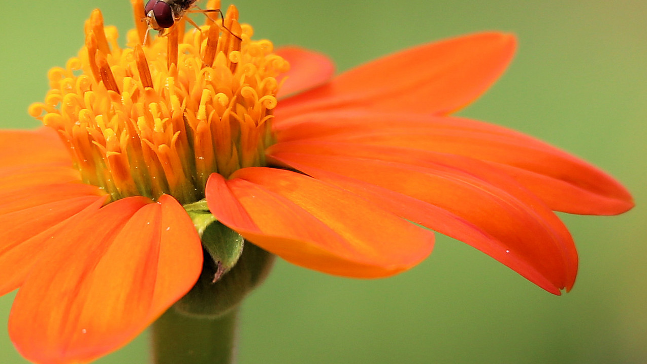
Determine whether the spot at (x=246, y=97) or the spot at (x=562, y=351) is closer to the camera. The spot at (x=246, y=97)
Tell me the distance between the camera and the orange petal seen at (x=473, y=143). 0.071m
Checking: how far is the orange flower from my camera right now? 0.064m
